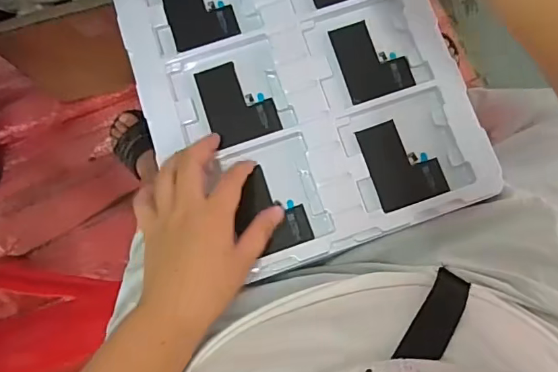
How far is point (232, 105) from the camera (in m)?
0.44
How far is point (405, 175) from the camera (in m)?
0.42
